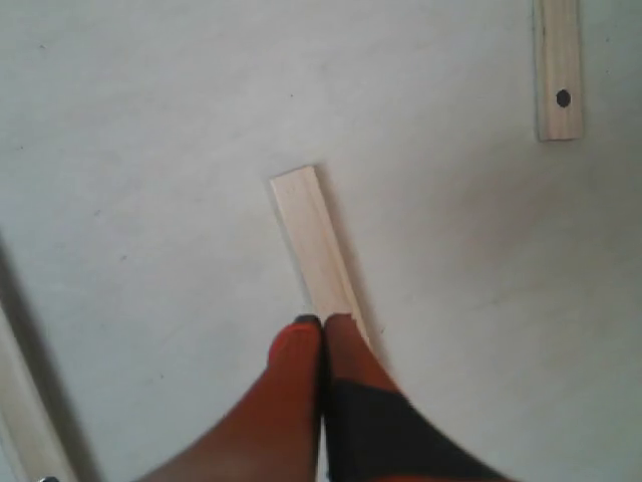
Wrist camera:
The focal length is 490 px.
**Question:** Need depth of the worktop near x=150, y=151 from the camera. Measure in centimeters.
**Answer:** The depth is 18.1 cm.

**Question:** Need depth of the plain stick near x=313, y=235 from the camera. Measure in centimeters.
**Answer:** The depth is 19.5 cm.

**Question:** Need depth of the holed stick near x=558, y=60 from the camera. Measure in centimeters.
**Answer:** The depth is 21.1 cm.

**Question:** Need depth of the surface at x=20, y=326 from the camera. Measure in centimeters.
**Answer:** The depth is 17.3 cm.

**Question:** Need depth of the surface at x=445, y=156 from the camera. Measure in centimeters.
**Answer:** The depth is 20.7 cm.

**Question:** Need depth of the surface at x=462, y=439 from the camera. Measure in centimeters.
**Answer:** The depth is 21.3 cm.

